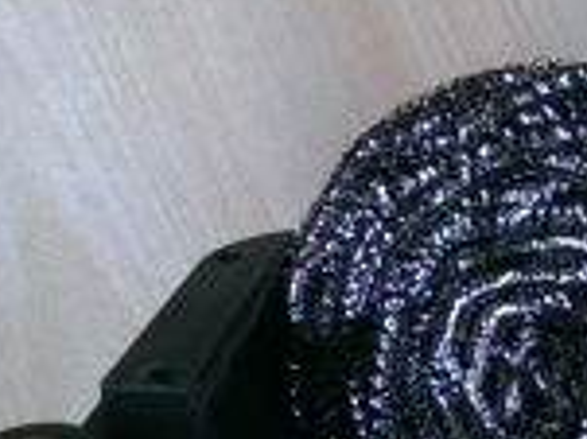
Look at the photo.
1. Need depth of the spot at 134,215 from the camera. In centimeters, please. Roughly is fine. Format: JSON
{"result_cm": 15}
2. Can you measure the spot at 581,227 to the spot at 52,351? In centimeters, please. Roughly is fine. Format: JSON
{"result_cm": 11}
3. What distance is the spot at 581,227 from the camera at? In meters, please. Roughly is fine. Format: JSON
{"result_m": 0.06}
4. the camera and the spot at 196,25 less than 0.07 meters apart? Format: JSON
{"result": false}
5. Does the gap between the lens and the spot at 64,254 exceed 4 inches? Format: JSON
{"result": true}
